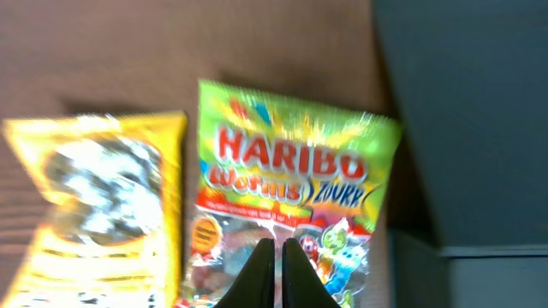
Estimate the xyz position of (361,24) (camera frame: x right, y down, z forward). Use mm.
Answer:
(62, -94, 200)

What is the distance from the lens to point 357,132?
0.604 feet

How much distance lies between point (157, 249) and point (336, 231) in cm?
12.1

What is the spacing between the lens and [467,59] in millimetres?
194

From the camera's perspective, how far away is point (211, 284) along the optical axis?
0.188m

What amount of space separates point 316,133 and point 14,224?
0.236 metres

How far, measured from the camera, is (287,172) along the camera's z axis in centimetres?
18.4

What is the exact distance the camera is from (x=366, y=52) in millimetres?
198

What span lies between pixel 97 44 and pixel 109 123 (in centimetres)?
7.5

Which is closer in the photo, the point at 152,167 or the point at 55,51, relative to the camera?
the point at 152,167

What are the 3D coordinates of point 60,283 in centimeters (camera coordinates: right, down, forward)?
(-14.2, 8.5, 18.0)

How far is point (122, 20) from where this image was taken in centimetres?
21.0

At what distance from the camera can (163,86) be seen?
206 mm

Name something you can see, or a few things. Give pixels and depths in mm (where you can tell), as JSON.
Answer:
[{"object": "yellow packet", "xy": [103, 213], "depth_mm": 181}, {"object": "Haribo packet", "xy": [291, 162]}]

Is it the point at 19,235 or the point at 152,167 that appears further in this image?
the point at 19,235

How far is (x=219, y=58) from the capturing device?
20.5 cm

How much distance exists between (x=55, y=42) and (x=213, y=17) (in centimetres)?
12.6
